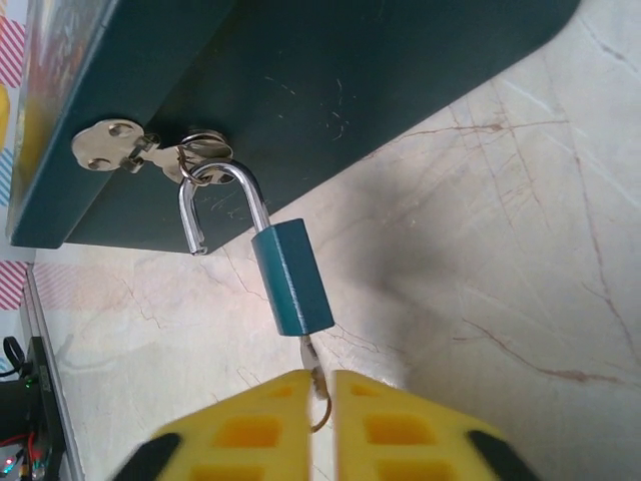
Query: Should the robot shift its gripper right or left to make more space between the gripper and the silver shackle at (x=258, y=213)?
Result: right
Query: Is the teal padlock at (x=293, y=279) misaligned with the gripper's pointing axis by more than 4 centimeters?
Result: Nope.
